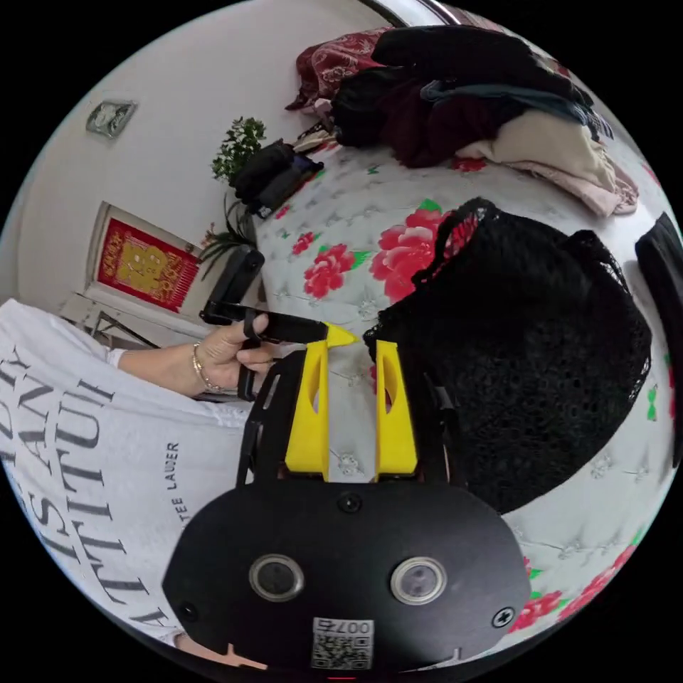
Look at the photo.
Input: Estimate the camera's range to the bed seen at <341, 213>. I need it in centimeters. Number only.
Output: 47.0
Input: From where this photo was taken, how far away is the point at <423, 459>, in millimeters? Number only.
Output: 59
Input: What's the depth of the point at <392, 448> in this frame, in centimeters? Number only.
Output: 6.3
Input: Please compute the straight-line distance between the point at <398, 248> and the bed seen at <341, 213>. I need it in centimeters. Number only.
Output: 24.4
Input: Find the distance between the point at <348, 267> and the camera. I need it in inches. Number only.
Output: 15.6
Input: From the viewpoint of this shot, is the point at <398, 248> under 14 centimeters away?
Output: no
